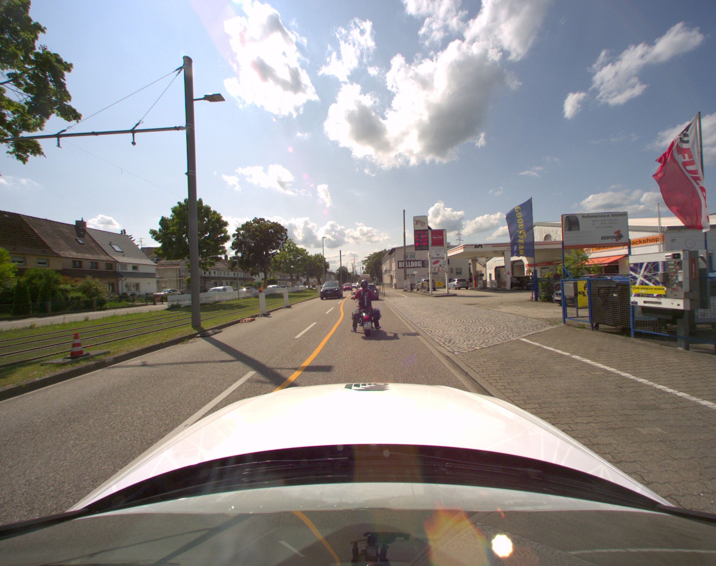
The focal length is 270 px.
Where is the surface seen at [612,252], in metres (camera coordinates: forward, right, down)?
(24.25, 22.61, -2.57)

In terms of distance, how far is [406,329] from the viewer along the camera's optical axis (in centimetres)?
875

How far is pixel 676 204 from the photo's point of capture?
7.72 metres

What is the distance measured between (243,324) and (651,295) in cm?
1224

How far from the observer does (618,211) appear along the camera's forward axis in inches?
309

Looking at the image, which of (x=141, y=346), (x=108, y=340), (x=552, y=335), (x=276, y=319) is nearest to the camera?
(x=552, y=335)

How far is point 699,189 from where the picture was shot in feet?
25.2

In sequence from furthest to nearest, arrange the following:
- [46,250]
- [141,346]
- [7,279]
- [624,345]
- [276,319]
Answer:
[46,250] → [7,279] → [276,319] → [141,346] → [624,345]

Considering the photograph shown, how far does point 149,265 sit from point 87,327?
3629 cm

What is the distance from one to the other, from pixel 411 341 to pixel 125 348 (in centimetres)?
726

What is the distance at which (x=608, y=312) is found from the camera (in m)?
6.47

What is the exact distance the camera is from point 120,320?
1432cm

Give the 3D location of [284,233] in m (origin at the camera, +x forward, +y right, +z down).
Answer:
(41.58, -12.15, -7.41)

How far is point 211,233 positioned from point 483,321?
23.5m

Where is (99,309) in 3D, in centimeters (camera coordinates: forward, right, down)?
(2338, -2305, 244)

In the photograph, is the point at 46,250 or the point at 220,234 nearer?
the point at 220,234

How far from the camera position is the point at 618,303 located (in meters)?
6.23

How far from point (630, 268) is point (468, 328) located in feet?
12.5

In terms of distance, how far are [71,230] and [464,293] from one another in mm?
48254

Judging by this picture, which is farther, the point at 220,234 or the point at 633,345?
the point at 220,234

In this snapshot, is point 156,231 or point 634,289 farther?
point 156,231

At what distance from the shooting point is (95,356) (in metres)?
5.94

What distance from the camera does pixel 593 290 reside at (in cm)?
685
